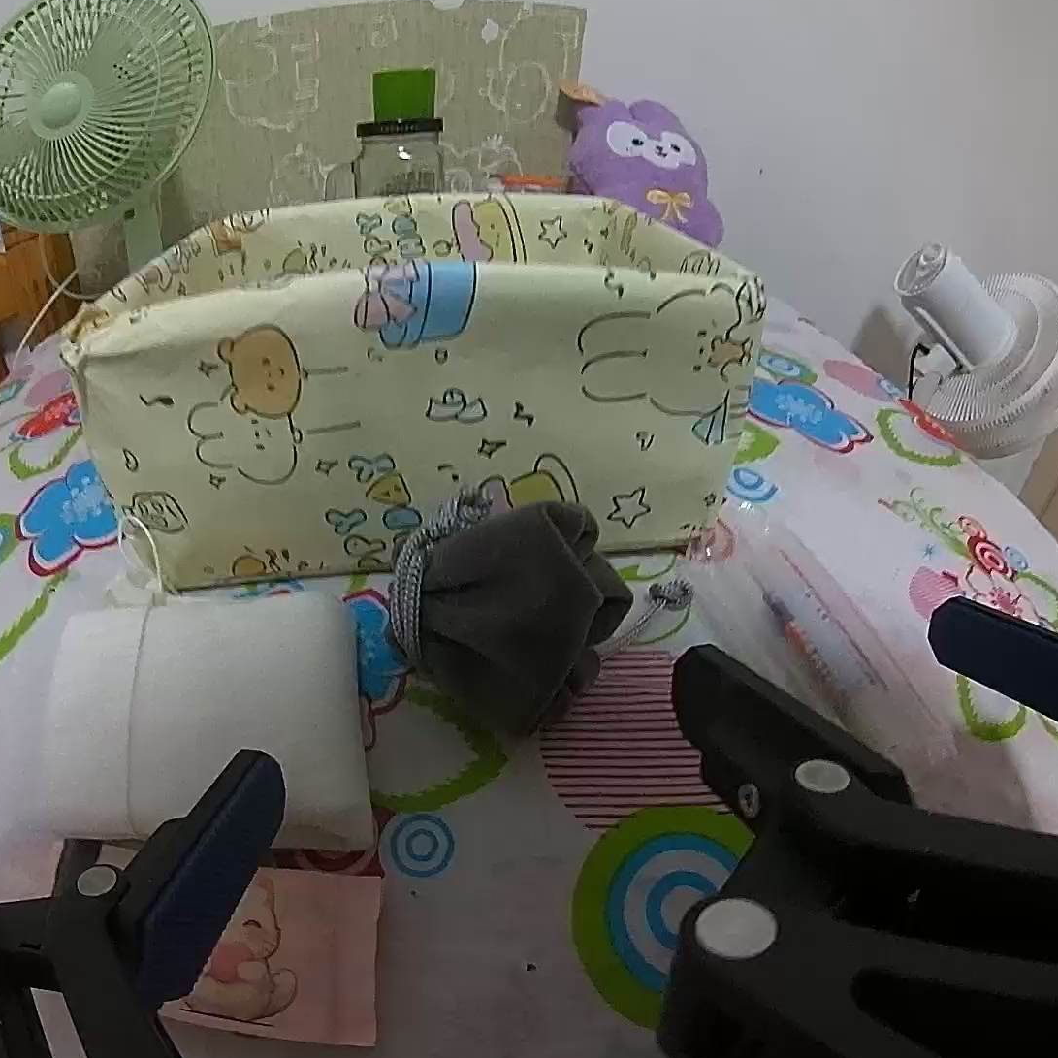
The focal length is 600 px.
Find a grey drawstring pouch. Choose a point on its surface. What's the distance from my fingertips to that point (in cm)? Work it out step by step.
Where the fingertips would meet: pixel (526, 741), depth ≈ 13.1 cm
Grey drawstring pouch: pixel (522, 617), depth ≈ 13.2 cm
Ahead = object depth − fingertip depth = 13.2 − 13.1 = 0.1 cm
Right of the fingertips ≈ -0.1 cm
Down from the fingertips ≈ -2.8 cm
Distance = √(ahead² + right² + down²) = √(0.1² + (-0.1)² + (-2.8)²) = 2.8 cm
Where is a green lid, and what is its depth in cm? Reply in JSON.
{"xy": [404, 94], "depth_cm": 34.5}
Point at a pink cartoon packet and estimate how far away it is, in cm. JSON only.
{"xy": [289, 956], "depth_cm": 9.9}
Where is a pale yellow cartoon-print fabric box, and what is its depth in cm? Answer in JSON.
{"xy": [425, 394], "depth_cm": 14.4}
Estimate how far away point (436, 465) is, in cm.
16.0
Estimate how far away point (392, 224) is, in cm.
23.1
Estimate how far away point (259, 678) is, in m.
0.130
